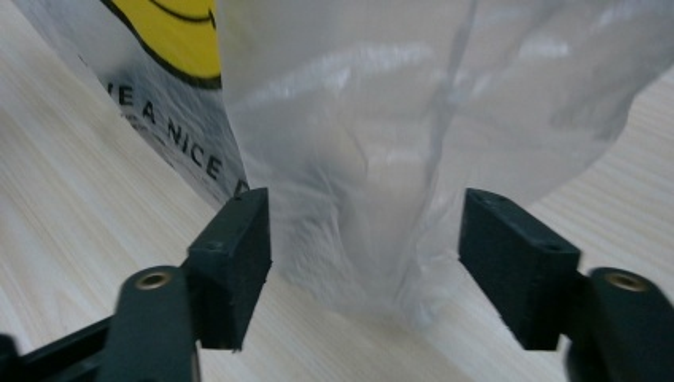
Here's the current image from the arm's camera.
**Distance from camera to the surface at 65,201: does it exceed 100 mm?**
yes

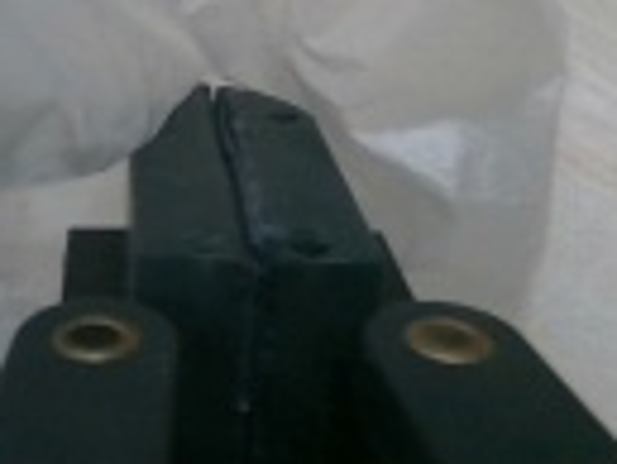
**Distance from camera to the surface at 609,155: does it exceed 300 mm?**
no

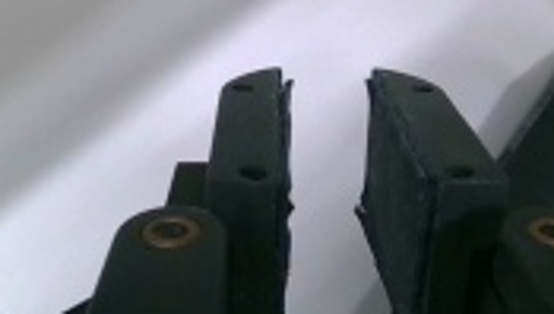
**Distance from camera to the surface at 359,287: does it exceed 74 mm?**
yes

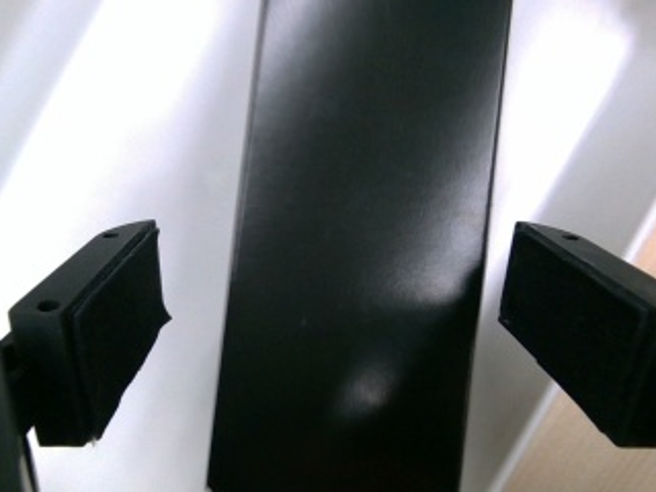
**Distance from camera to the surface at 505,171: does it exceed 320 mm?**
no

